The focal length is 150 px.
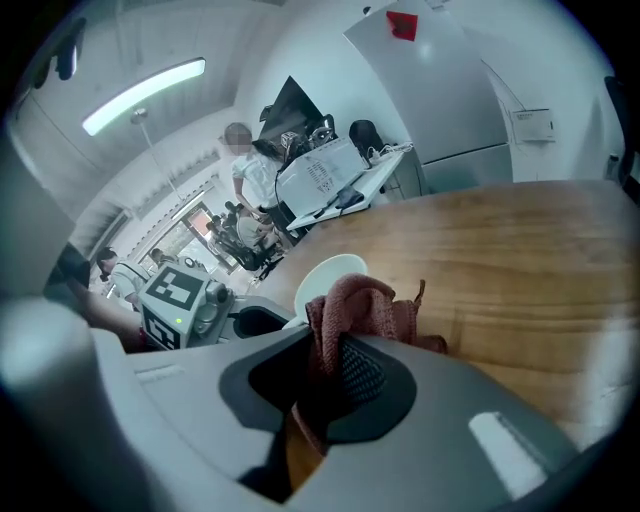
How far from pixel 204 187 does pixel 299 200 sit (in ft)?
15.593

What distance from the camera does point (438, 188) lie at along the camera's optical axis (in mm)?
730

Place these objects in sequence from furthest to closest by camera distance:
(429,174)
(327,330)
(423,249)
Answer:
1. (429,174)
2. (423,249)
3. (327,330)

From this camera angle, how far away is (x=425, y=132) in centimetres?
56.1

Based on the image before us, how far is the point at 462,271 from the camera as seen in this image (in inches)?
6.38

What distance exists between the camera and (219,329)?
14.0 cm

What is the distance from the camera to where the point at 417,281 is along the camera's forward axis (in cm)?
20.0

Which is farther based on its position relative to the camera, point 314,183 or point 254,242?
point 254,242

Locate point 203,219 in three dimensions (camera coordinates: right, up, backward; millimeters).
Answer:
(-3476, 1001, -3717)

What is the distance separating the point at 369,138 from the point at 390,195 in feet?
2.344

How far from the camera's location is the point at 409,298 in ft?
0.618

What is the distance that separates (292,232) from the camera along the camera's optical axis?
0.970m

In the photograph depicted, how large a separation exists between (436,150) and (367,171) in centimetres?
42.5

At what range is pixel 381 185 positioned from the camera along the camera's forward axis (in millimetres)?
567

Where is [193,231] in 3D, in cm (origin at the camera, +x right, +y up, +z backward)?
(-366.0, 62.9, -352.3)

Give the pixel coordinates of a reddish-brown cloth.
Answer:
(360, 311)

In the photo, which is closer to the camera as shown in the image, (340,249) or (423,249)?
(423,249)

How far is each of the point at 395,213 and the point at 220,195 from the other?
506.3 cm
